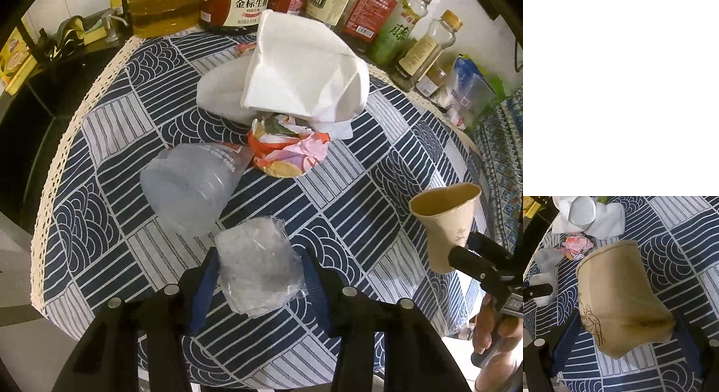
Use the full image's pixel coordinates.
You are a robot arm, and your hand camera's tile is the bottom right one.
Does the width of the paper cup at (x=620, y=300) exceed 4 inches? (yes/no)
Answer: No
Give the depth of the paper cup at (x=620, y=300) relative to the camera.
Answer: 3.8 inches
